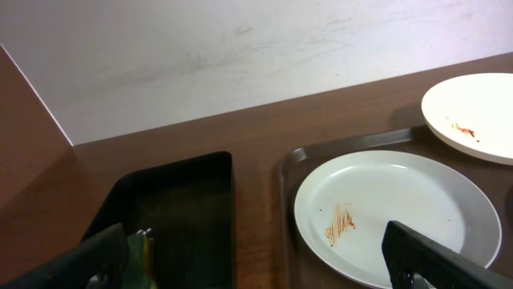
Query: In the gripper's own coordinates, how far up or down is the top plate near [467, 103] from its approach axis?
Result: Shift 4.3 centimeters down.
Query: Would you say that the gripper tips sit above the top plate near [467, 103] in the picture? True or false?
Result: False.
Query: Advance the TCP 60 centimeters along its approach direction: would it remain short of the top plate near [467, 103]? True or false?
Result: False
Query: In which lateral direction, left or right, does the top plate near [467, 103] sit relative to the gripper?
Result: Confirmed: right.
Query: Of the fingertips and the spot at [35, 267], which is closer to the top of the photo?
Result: The fingertips are closer to the top edge than the spot at [35, 267].
